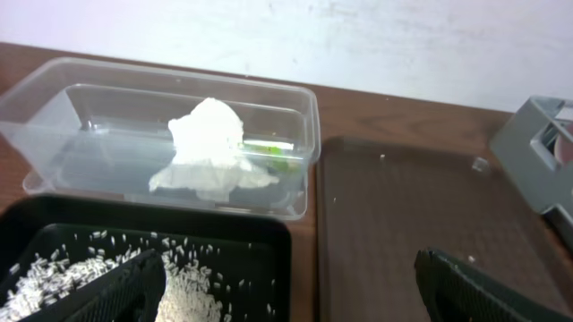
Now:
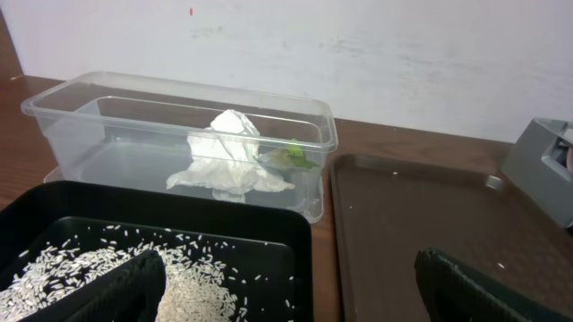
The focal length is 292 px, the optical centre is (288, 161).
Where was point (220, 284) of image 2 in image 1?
[206, 291]
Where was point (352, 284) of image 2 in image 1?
[330, 285]
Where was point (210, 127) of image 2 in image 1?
[191, 116]
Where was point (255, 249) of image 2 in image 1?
[239, 251]
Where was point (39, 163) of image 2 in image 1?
[12, 160]
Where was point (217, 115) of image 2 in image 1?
[197, 104]
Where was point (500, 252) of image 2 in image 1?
[474, 244]
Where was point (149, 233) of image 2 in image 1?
[135, 239]
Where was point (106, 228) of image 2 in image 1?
[92, 235]
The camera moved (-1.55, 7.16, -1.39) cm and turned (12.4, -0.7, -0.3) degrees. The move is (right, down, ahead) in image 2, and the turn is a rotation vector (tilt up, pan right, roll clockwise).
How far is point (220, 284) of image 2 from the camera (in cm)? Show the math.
In image 1: (206, 291)
Lens distortion: small
Without the rotation = (206, 291) rotated by (-12.4, 0.7, 0.3) degrees = (198, 375)
Disparity in y = 375 - 284 = 91 px
Pixels from centre = 375 - 161 = 214 px
Depth = (focal length * move down - pixels from centre * move ahead) / disparity = (292 * 7.16 - 214 * (-1.39)) / 91 = (2090.72 - (-297.46)) / 91 = 2388.18 / 91 = 26.2 cm
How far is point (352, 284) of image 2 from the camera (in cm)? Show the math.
In image 1: (330, 285)
Lens distortion: small
Without the rotation = (330, 285) rotated by (-12.4, 0.7, 0.3) degrees = (338, 369)
Disparity in y = 369 - 284 = 85 px
Pixels from centre = 369 - 161 = 208 px
Depth = (focal length * move down - pixels from centre * move ahead) / disparity = (292 * 7.16 - 208 * (-1.39)) / 85 = (2090.72 - (-289.12)) / 85 = 2379.84 / 85 = 28.0 cm
